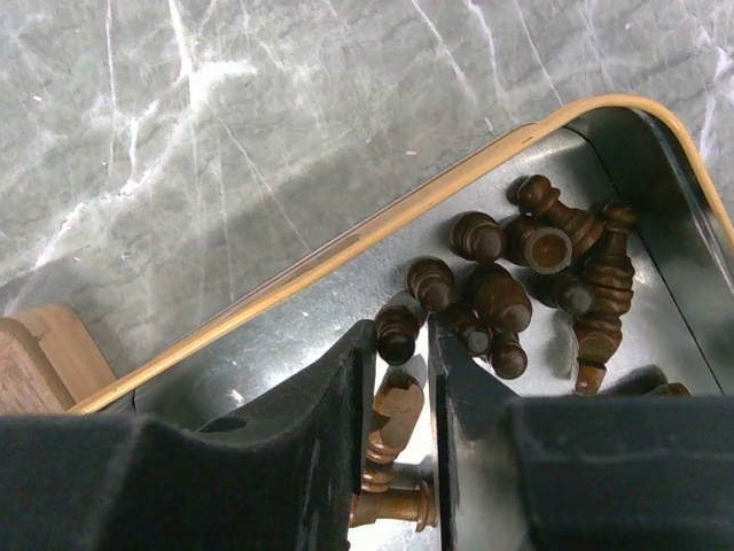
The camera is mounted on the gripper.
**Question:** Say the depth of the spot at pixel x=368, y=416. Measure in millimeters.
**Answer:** Approx. 141 millimeters.

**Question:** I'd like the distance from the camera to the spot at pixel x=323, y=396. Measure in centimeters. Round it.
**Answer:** Approx. 9 centimeters.

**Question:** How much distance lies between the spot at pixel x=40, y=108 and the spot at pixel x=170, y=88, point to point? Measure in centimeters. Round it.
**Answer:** Approx. 4 centimeters.

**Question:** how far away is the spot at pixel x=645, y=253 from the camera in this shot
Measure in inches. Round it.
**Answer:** Approx. 6 inches.

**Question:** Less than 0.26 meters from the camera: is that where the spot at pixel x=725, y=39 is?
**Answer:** Yes.

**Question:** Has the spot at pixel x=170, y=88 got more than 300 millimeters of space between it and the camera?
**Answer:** No.

